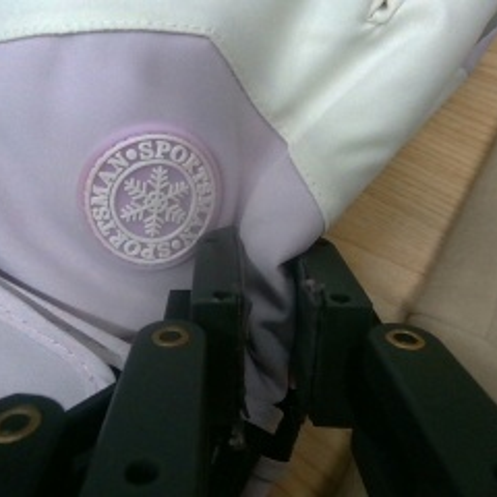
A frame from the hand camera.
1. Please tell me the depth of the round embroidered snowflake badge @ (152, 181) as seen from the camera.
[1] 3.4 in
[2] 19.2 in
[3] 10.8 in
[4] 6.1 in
1
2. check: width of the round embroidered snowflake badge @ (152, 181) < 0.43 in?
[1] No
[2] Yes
1
